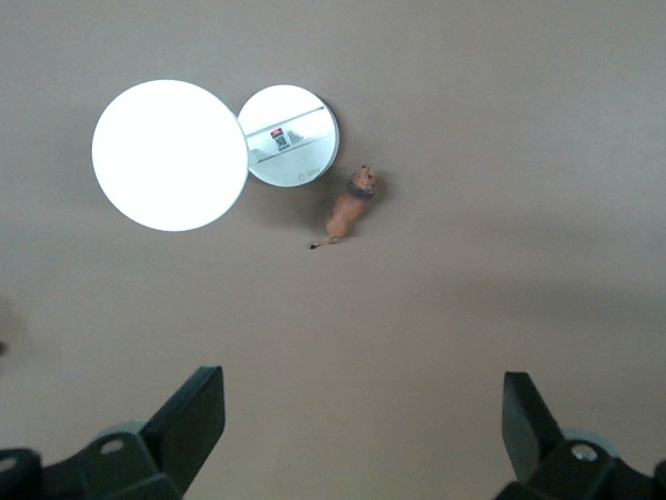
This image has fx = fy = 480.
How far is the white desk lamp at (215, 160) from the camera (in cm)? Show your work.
Real span ≈ 9.5 cm
Endpoints: (215, 97), (215, 219)
Apparent span = 219 - 97 = 122 px
Depth = focal length * real span / apparent span = 480 * 9.5 / 122 = 37.4 cm
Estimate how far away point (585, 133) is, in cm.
58.6
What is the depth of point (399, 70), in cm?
57.6
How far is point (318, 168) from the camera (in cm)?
55.8
